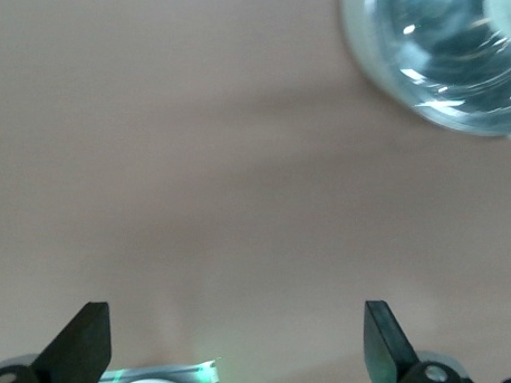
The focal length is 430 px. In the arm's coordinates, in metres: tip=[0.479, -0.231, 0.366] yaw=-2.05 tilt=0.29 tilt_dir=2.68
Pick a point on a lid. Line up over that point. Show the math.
Lid: pixel (493, 8)
Where the gripper would land: (254, 85)
Error right in the image ≈ 0.188 m
Error up in the image ≈ 0.094 m
Image right, in the arm's axes = (cos(yaw), sin(yaw)) = (cos(-2.05), sin(-2.05)) = (-0.461, -0.887)
Image up, in the arm's axes = (-sin(yaw), cos(yaw)) = (0.887, -0.461)
Move = error right × image right + error up × image up = 0.188 × (-0.461, -0.887) + 0.094 × (0.887, -0.461) = (-0.003, -0.210) m
Goal = tip + move = (0.479, -0.231) + (-0.003, -0.210) = (0.476, -0.441) m
Distance to move = √((-0.003)² + (-0.210)²) = 0.210 m
Lined up before moving (within 0.02 m)? 0.210 ≥ 0.02, so no
